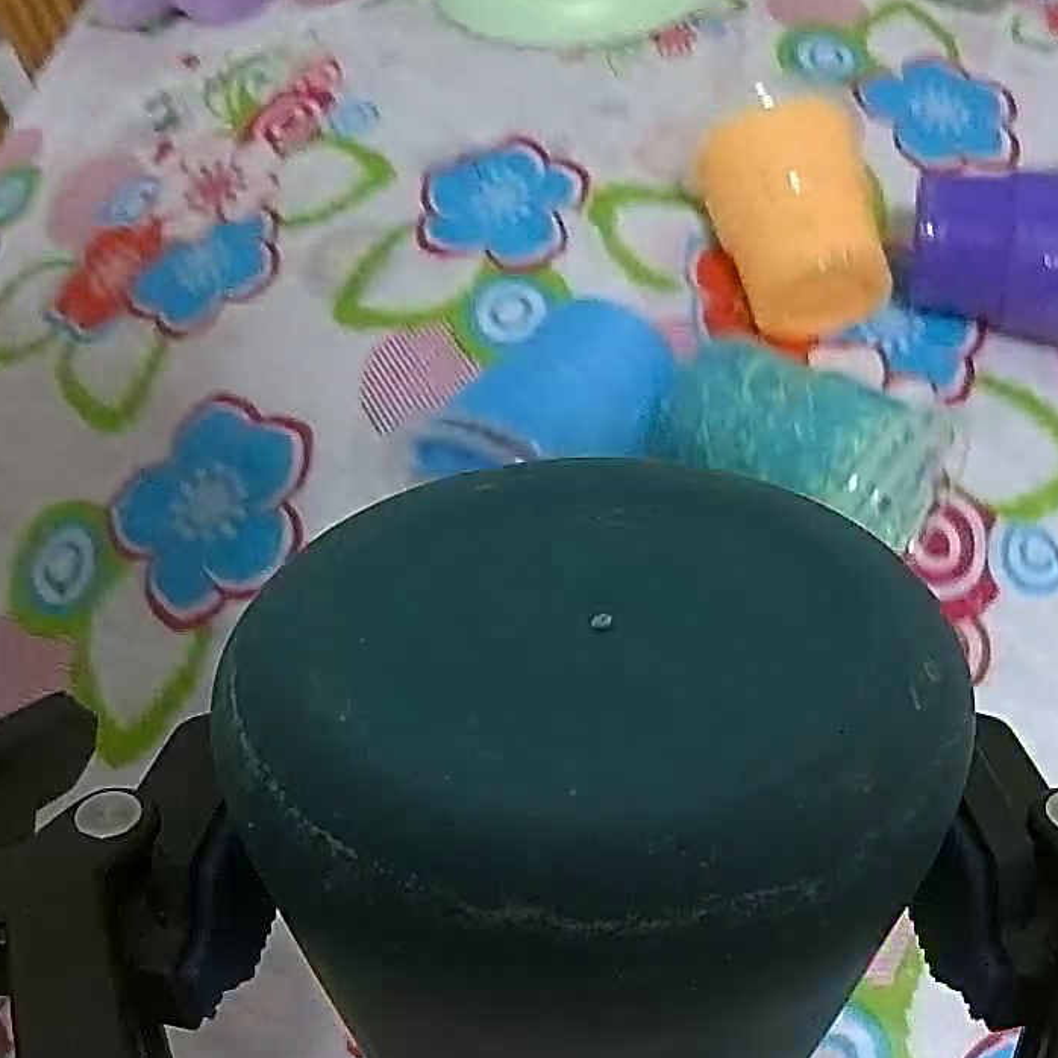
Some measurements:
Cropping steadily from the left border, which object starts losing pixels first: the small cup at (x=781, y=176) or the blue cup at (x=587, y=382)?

The blue cup

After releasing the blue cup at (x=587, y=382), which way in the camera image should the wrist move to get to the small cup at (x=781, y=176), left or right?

Right

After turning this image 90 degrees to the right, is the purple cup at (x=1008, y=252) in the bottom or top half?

Bottom

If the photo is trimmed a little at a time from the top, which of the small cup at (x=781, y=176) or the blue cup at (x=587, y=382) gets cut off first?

The small cup

